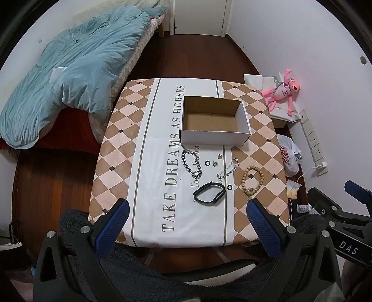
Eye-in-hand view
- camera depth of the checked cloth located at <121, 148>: 0.38 metres
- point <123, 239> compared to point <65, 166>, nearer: point <123, 239>
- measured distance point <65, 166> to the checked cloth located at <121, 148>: 0.86 metres
